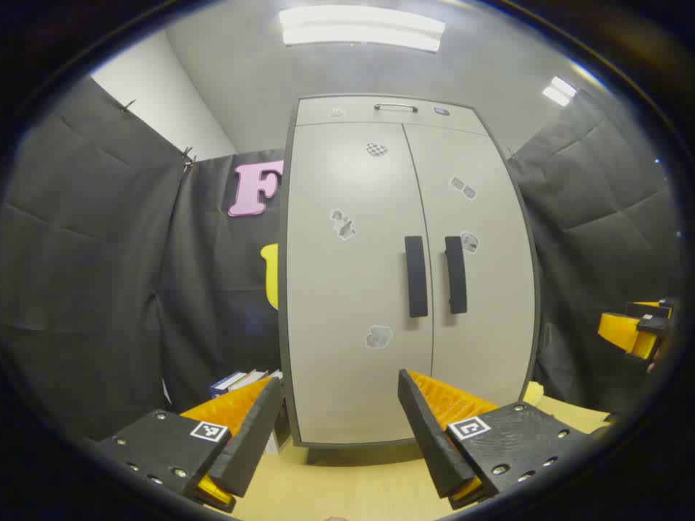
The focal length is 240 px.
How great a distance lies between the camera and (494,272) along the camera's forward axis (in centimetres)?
38.1

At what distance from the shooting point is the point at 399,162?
43.6 cm

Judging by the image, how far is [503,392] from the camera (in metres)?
0.33

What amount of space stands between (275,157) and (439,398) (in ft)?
4.17

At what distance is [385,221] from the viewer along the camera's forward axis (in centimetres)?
40.9

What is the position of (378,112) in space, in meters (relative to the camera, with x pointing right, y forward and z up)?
(0.085, 0.478, 0.432)

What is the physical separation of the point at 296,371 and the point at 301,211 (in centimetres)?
33.3

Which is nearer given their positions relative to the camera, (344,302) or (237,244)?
(344,302)

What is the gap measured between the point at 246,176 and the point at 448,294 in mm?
1068

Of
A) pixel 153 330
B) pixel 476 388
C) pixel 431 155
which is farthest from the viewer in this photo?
pixel 153 330

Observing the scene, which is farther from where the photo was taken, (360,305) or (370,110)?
(370,110)

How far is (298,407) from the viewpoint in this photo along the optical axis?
13.68 inches

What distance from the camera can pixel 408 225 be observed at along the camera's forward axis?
1.336 feet

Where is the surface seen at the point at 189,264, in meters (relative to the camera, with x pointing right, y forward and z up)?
(-0.680, 0.830, -0.017)

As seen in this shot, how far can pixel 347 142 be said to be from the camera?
1.481 feet

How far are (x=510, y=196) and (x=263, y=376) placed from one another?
79.2 centimetres

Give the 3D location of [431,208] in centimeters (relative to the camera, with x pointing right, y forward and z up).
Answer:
(15.8, 40.5, 11.2)

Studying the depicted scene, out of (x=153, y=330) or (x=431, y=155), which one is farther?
(x=153, y=330)

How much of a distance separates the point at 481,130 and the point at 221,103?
2278mm

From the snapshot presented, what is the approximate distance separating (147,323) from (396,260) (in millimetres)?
951

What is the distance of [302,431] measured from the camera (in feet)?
1.10

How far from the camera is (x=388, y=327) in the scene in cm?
37.6

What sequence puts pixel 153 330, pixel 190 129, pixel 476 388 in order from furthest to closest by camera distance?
1. pixel 190 129
2. pixel 153 330
3. pixel 476 388
